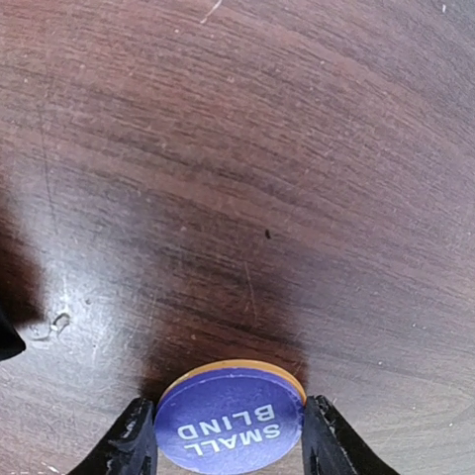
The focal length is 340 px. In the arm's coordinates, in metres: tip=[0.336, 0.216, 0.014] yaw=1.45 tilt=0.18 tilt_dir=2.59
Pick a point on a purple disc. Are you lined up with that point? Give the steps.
Purple disc: at (230, 421)
Spot straight below the gripper: (229, 416)
Offset right in the picture ~ 0.000 m
Offset up in the picture ~ 0.003 m
Picture right, in the arm's axes = (cos(yaw), sin(yaw)) = (cos(1.45), sin(1.45)) = (0.121, 0.993)
Picture up, in the arm's axes = (-sin(yaw), cos(yaw)) = (-0.993, 0.121)
Move = offset right * picture right + offset up * picture up = 0.000 * (0.121, 0.993) + 0.003 * (-0.993, 0.121) = (-0.003, 0.000) m
Goal = tip + move = (0.336, 0.216) + (-0.003, 0.000) = (0.333, 0.216) m
Length of the move = sqrt((-0.003)**2 + 0.000**2) = 0.003 m
Lined up (within 0.02 m)? 0.003 < 0.02, so yes
